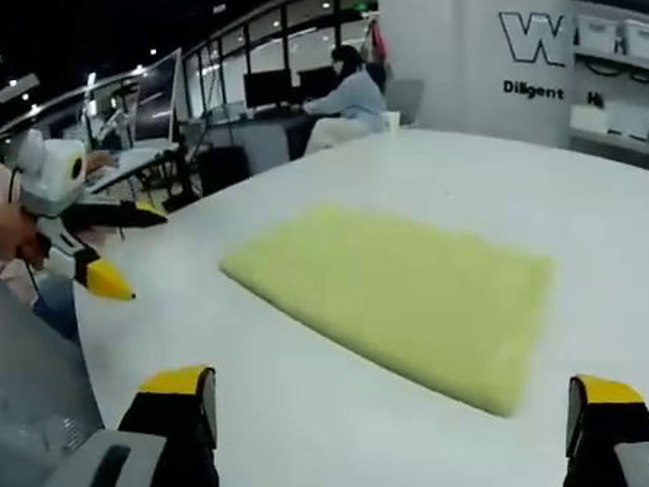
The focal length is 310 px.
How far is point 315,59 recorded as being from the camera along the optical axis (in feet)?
12.175

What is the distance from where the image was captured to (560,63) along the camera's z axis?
1566mm

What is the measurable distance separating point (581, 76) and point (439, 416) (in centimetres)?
267.0

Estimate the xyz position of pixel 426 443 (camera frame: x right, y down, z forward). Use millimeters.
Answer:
(60, 132, 163)

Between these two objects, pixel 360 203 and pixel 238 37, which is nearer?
pixel 360 203

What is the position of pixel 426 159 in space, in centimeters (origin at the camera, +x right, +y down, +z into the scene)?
(25.1, -21.1, 72.2)

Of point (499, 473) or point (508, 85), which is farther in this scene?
point (508, 85)

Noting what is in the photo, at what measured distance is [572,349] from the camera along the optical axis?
189 millimetres

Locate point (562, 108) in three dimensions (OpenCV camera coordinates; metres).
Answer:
(1.828, -1.089, 1.729)

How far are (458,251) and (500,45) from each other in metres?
2.544

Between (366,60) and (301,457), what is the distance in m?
2.833

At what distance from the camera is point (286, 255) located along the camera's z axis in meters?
0.393

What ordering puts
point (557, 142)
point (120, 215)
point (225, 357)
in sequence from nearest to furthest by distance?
point (225, 357), point (120, 215), point (557, 142)

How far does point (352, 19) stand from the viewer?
3089 mm

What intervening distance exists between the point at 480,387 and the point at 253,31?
5.613 meters

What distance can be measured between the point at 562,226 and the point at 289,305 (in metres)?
0.398

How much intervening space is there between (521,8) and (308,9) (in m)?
2.921

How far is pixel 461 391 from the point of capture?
19.0 centimetres

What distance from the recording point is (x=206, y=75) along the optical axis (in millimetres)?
5434

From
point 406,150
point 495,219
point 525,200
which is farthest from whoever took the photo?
point 406,150

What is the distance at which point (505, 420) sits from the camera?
0.159 meters

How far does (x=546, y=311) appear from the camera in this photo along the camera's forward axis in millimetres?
234
